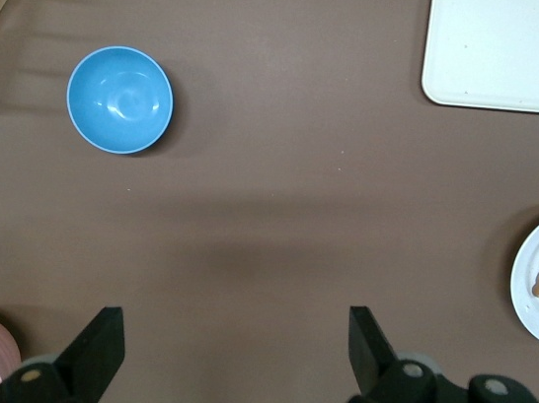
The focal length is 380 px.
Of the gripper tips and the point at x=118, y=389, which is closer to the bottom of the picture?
the point at x=118, y=389
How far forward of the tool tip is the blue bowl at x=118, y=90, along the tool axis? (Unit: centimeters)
37.5
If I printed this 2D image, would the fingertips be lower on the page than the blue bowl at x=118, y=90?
yes
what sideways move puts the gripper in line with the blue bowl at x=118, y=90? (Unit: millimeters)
187 to the left
